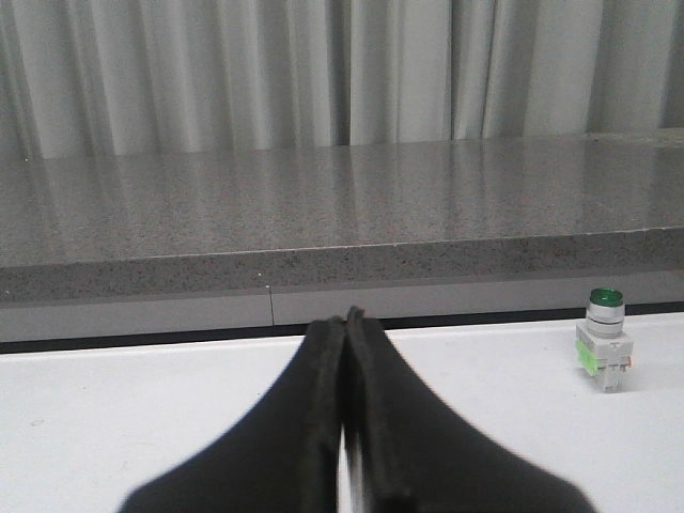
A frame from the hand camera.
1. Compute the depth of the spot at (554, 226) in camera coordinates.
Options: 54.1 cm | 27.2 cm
54.1 cm
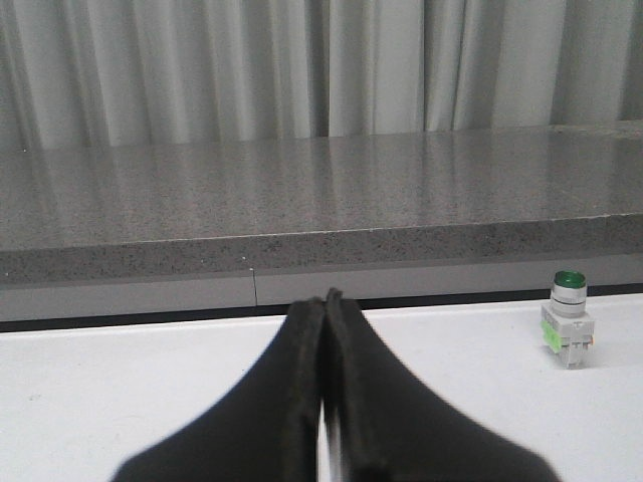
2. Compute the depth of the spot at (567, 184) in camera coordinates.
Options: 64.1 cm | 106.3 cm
64.1 cm
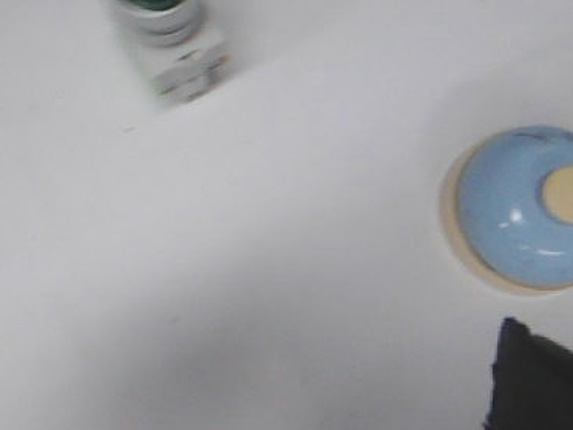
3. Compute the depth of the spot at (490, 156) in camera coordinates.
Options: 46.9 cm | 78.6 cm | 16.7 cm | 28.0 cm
28.0 cm
